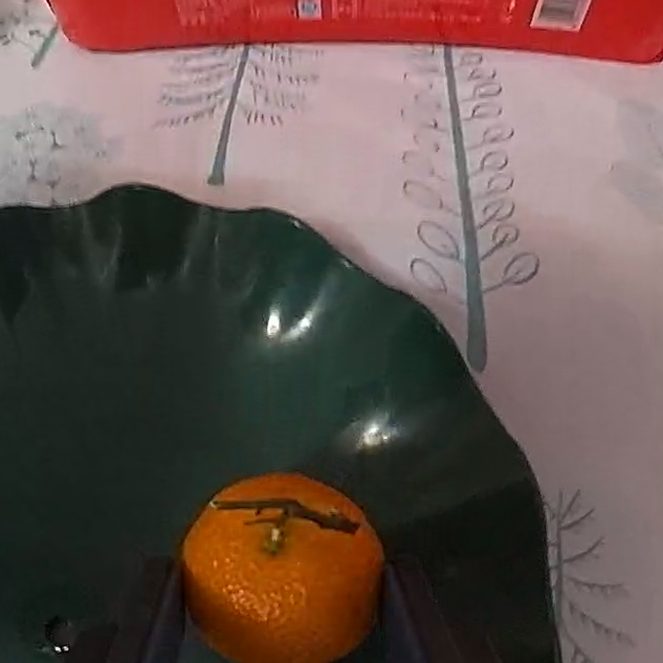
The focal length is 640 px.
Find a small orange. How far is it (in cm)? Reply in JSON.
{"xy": [281, 558], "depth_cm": 10.8}
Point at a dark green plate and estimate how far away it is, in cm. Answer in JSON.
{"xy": [48, 393], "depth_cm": 17.7}
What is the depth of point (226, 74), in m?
0.23
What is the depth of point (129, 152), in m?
0.22
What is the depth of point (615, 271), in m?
0.19
